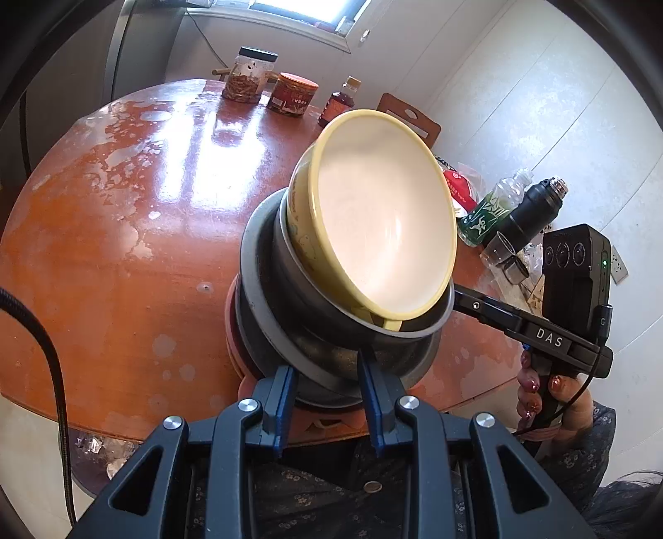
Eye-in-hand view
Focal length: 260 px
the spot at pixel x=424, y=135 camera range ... 121.1 cm
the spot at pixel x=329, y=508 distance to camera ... 22.1 cm
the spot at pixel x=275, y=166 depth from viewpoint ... 34.0 cm
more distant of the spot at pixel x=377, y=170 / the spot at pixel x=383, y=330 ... the spot at pixel x=377, y=170
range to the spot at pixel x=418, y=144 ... 13.4 cm
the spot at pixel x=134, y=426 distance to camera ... 11.0 cm
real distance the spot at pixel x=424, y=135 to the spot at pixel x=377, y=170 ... 144.9 cm
